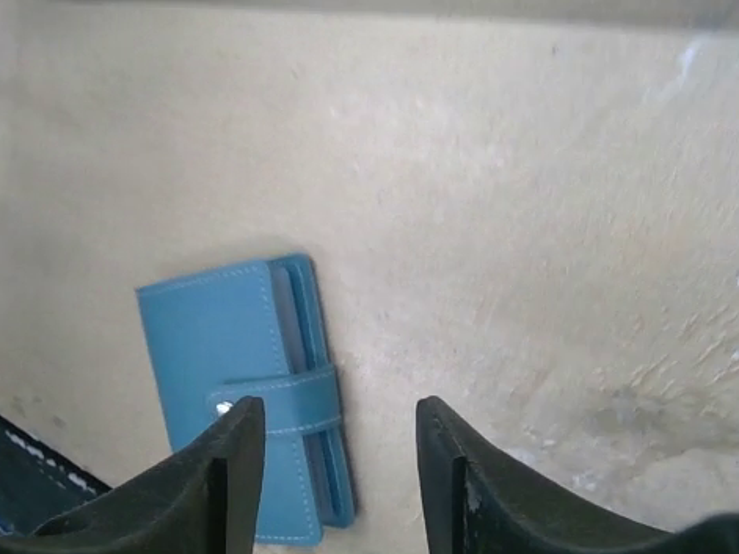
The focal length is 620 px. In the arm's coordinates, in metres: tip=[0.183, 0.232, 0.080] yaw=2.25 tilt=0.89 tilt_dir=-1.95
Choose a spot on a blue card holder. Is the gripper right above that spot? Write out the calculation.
Blue card holder: at (234, 331)
Where the gripper would land: (446, 366)
Error right in the image ≈ -0.072 m
Error up in the image ≈ 0.009 m
Image right, in the arm's axes = (cos(yaw), sin(yaw)) = (cos(2.25), sin(2.25)) = (-0.628, 0.778)
Image up, in the arm's axes = (-sin(yaw), cos(yaw)) = (-0.778, -0.628)
Move = error right · image right + error up · image up = -0.072 · (-0.628, 0.778) + 0.009 · (-0.778, -0.628) = (0.038, -0.062) m
New position = tip + move = (0.183, 0.232) + (0.038, -0.062) = (0.221, 0.170) m
Length of the move = √(0.038² + (-0.062)²) = 0.073 m
Lined up (within 0.02 m)? 0.073 ≥ 0.02, so no
